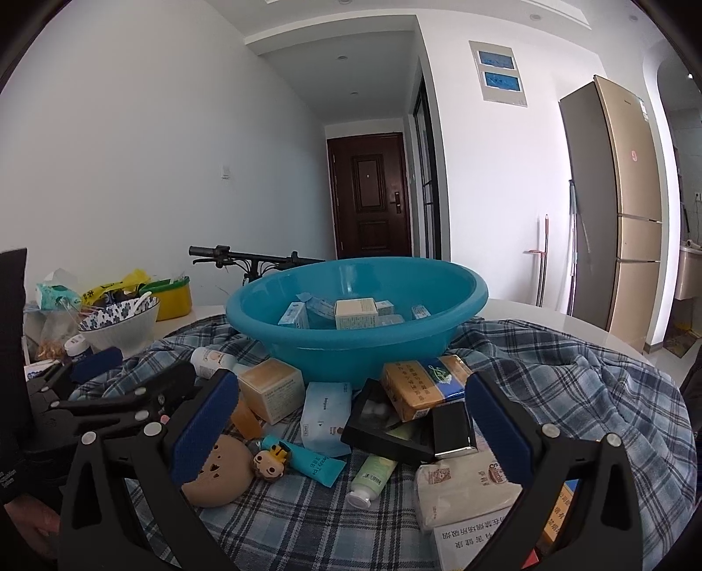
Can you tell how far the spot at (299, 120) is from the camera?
The camera is 2.55 metres from the spot at (299, 120).

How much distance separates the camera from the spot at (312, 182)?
Looks like 3.11 metres.

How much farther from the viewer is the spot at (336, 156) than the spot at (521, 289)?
2.41 metres.

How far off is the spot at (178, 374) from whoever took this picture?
Roughly 0.13 metres.

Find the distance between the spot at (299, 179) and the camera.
Its depth is about 2.66 metres.

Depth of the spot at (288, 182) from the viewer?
It's 2.36 metres away.

